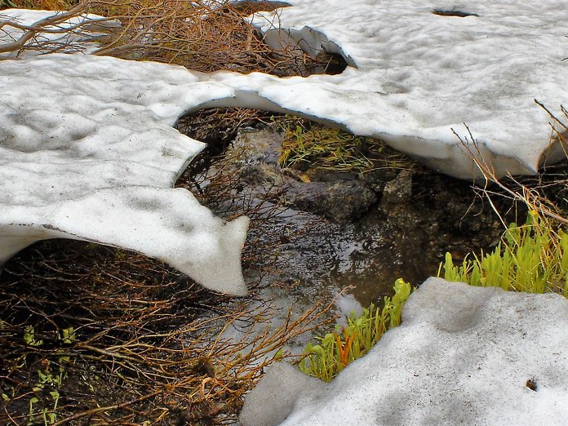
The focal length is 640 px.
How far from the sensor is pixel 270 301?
10.5 feet

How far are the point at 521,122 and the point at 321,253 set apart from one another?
122cm

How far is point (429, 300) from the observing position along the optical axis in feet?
7.72

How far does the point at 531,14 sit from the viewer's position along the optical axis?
5.21m

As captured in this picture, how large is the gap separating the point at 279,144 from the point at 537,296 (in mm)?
2247

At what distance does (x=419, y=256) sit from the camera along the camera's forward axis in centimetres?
355

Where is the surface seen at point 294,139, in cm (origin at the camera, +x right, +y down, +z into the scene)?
(6, -46, 411)

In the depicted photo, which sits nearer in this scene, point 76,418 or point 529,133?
point 76,418

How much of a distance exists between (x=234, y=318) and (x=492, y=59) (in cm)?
247

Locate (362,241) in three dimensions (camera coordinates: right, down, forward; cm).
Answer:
(44, 17, 365)

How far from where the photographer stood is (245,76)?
400 centimetres

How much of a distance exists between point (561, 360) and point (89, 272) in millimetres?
1930

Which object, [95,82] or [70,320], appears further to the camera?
[95,82]

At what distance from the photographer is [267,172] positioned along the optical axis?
13.1 feet

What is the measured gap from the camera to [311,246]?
3583 mm

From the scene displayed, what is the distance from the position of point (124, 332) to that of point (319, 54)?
306 cm

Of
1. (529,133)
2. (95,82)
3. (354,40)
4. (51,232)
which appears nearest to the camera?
(51,232)

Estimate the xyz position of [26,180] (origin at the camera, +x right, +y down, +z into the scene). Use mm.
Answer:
(-1070, -134, 2616)

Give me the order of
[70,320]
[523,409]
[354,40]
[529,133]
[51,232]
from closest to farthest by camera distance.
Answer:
[523,409] → [51,232] → [70,320] → [529,133] → [354,40]

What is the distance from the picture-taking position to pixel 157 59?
4.80 metres

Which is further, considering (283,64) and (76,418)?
(283,64)

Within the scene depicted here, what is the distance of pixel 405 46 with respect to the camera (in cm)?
459

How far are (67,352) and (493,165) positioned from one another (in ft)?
7.26
